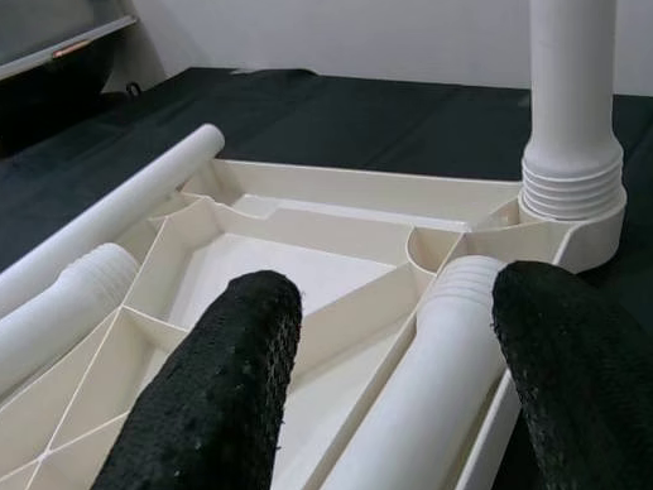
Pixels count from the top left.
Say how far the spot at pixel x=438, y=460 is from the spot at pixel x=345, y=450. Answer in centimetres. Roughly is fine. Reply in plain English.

In the real scene, the spot at pixel x=438, y=460 and the spot at pixel x=345, y=450 are separated by 3 cm, point to point.

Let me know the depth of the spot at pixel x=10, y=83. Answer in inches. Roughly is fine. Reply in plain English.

Measured from the camera, the spot at pixel x=10, y=83 is 32 in away.

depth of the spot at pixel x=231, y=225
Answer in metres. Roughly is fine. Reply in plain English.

Along the camera's viewing axis, the spot at pixel x=231, y=225 is 0.40 m out.

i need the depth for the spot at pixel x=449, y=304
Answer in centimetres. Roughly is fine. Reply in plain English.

The depth of the spot at pixel x=449, y=304 is 22 cm.

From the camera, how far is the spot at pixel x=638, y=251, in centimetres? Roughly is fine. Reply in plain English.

The distance from the camera to the spot at pixel x=638, y=251 is 28 cm.

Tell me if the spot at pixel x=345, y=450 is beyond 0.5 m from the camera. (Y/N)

N

